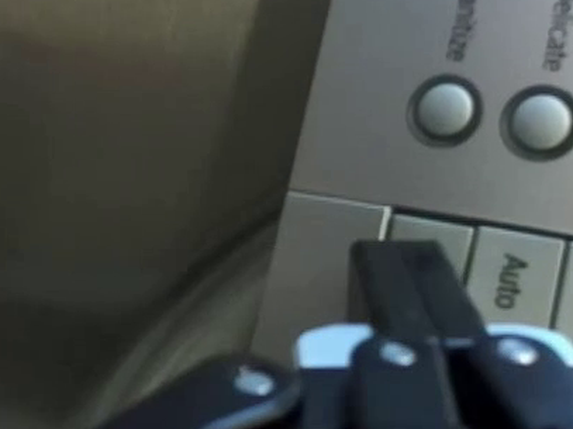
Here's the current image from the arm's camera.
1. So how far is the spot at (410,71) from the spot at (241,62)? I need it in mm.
49 mm
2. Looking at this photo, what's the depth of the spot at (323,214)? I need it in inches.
7.6 in
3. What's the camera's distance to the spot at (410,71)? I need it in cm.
19.3 cm
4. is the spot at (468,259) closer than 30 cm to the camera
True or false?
True
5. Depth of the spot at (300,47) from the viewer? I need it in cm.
22.3 cm
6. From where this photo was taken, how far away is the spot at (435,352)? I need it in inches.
5.1 in
